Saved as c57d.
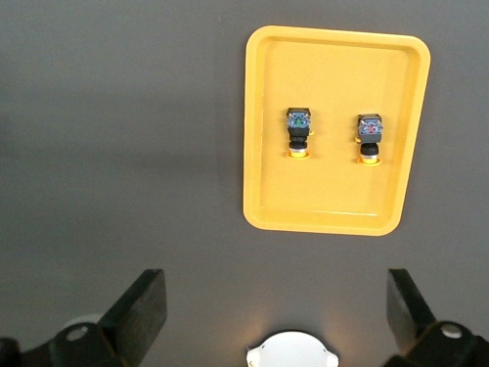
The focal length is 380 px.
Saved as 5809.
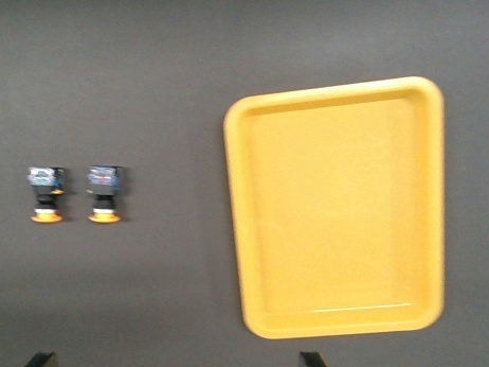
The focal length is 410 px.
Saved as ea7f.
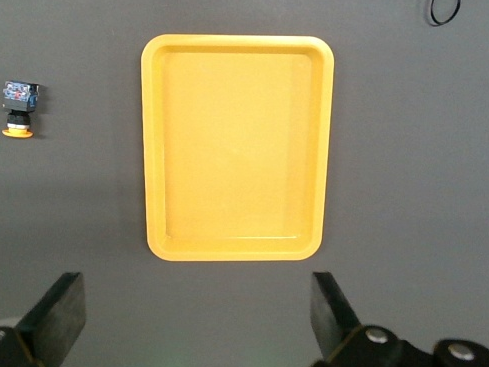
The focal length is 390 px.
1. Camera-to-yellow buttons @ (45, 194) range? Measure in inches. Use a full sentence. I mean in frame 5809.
The z-distance from the camera to the yellow buttons @ (45, 194) is 22.8 inches.
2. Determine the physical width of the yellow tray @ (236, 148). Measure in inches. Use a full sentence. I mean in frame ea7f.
Measured across, the yellow tray @ (236, 148) comes to 10.4 inches.
